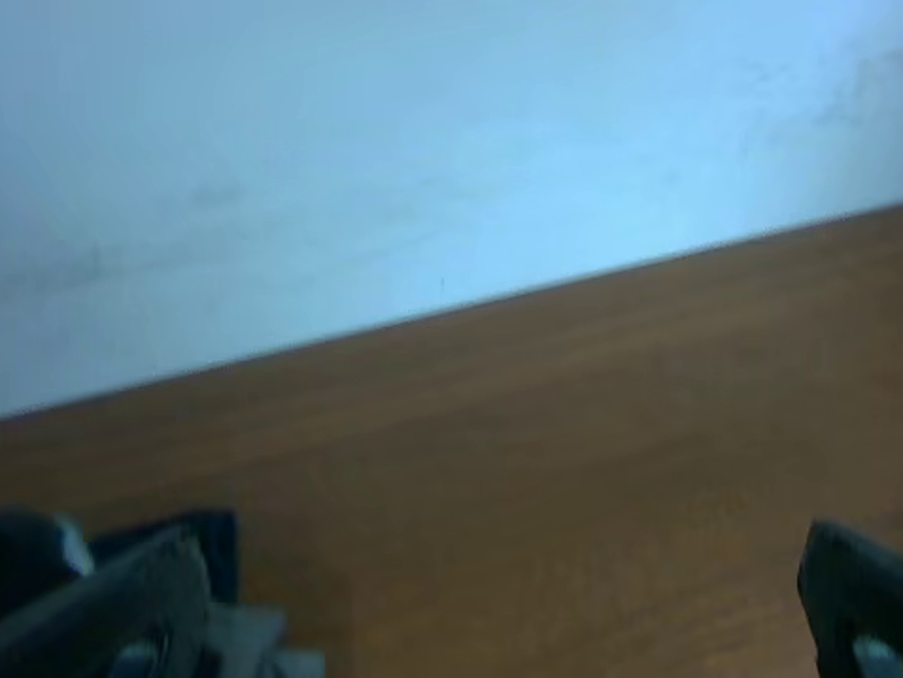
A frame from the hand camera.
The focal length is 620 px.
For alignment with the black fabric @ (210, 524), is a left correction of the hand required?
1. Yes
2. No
1.
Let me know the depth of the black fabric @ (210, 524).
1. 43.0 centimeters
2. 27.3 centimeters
1.
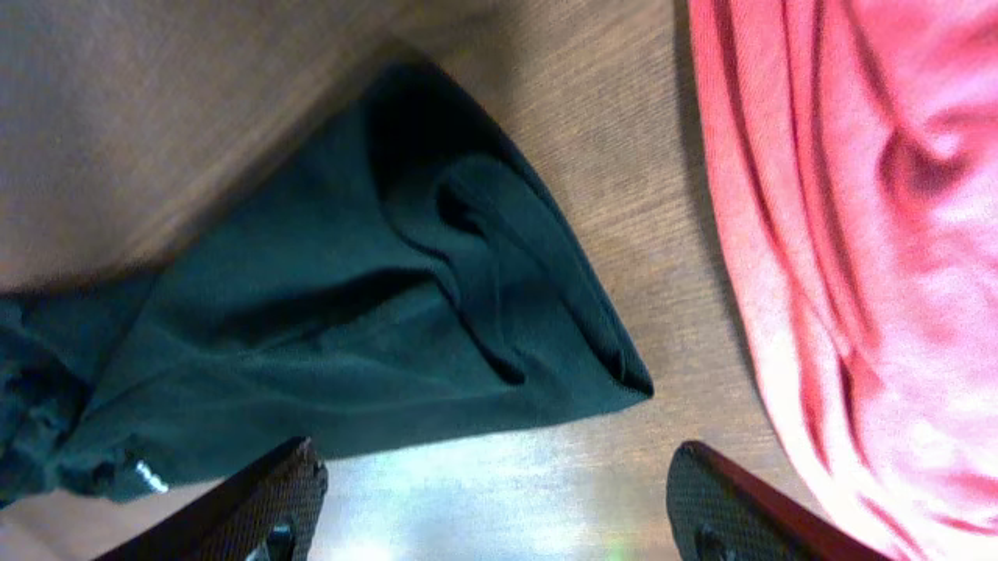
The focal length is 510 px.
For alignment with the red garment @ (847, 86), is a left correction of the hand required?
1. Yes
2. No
2.
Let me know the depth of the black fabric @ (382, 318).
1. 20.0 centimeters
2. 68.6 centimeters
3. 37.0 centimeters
1.
